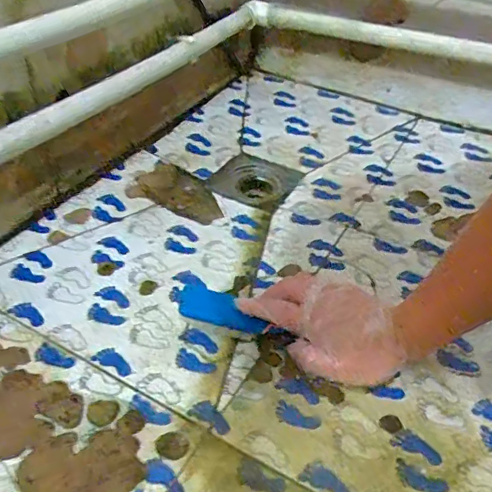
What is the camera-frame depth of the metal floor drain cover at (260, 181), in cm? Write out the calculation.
Opposite edges: (205, 181), (304, 175)
True span parallel to the image plane: about 13.2 cm
Span in the image = sqrt((304 - 205)^2 + (181 - 175)^2) = 99 px
Focal length: about 510 px
Distance = focal length * true span / span in the image = 510 * 13.2 / 99 = 68.0 cm
